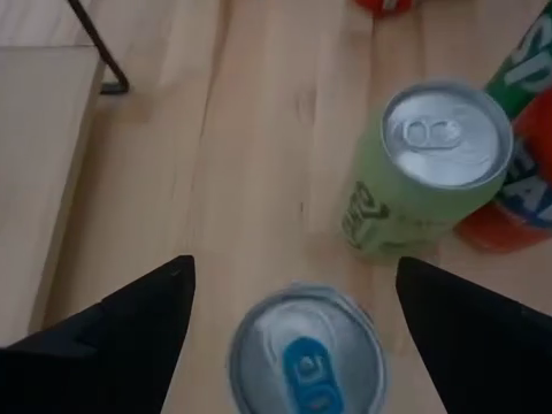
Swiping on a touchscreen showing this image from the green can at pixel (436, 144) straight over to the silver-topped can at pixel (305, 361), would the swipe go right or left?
Left.

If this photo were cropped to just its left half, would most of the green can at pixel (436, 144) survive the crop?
No.

